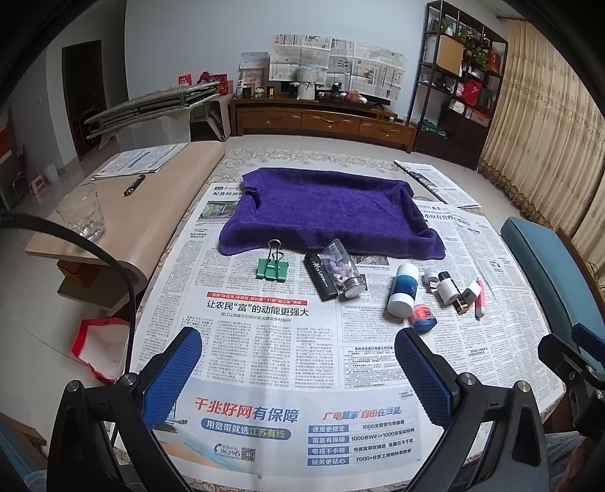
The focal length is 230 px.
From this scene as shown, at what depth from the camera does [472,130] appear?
5.806 feet

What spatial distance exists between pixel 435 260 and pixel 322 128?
199.4cm

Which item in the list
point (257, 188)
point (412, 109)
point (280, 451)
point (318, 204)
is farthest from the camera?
point (412, 109)

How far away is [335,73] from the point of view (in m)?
1.61

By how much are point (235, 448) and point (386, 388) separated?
17.4cm

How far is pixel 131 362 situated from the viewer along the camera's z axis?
0.698 ft

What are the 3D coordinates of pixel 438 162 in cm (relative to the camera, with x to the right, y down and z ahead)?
(152.0, -109.3, 201.6)

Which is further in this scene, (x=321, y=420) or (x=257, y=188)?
(x=257, y=188)

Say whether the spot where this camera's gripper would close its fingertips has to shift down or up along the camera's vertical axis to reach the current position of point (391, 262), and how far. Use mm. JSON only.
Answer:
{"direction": "up", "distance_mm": 36}

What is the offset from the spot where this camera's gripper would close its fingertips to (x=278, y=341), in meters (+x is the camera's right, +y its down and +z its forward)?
(-0.024, 0.055, 0.127)

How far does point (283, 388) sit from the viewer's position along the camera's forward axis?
220 millimetres

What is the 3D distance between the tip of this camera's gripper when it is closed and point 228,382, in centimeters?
14.9

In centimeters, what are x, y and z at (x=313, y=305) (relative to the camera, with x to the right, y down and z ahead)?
(1.9, 5.4, 29.3)

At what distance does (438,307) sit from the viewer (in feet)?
0.99

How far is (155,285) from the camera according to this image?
0.963 ft

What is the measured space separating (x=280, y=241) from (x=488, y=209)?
2071 mm

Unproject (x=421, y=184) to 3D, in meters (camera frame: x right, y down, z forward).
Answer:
(0.357, -0.231, 0.583)

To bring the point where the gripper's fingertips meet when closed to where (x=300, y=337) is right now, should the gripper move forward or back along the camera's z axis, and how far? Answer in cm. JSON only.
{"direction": "forward", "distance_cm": 13.2}

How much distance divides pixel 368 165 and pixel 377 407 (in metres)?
0.62

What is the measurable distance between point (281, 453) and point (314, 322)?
0.16m

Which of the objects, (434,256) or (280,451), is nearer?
(280,451)

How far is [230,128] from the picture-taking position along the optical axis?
1.89 m

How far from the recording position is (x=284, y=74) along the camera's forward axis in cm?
161.3

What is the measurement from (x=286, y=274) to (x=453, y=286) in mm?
254

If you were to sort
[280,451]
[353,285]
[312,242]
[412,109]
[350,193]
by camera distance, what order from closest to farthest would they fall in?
[280,451], [353,285], [312,242], [350,193], [412,109]

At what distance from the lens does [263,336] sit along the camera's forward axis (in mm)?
260
